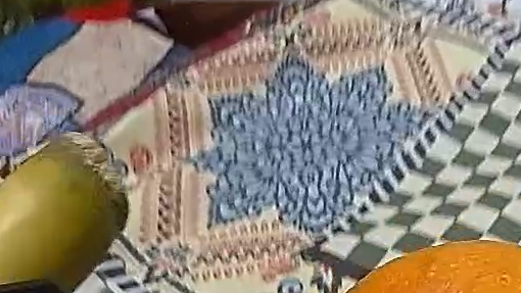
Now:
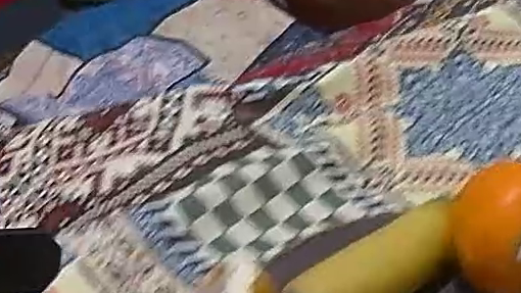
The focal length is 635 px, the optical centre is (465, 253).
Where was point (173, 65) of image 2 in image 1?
[46, 113]
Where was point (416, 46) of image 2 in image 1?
[234, 65]
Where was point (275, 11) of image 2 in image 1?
[151, 36]
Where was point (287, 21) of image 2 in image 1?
[165, 46]
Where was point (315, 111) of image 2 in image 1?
hidden
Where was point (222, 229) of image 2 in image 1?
out of view
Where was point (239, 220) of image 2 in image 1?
out of view
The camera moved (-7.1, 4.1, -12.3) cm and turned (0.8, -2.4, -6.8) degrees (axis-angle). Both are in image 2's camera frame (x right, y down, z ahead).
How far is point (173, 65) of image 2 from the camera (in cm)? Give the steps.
Same point in image 1: (46, 113)
Lens distortion: too large to triangulate
Depth ≈ 85.4 cm
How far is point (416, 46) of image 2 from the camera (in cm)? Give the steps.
Same point in image 1: (234, 65)
Lens distortion: too large to triangulate
Depth ≈ 47.8 cm
